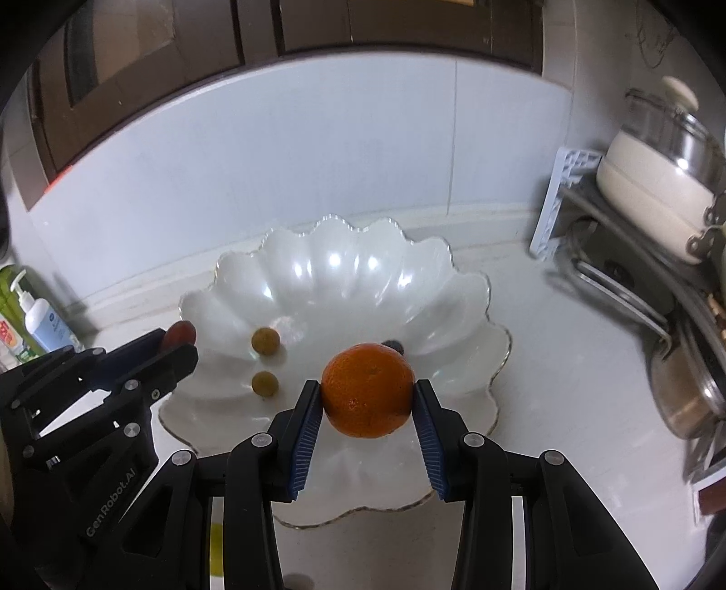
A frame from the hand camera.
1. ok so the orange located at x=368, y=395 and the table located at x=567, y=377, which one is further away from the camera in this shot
The table.
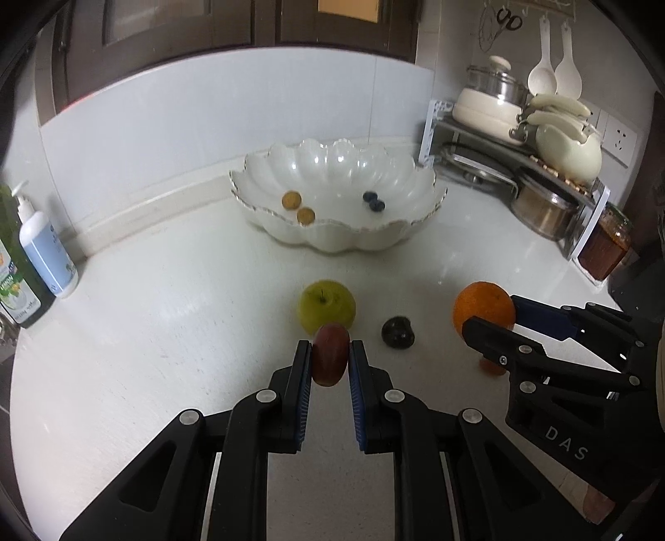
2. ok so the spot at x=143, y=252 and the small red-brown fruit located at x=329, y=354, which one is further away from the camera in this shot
The spot at x=143, y=252.
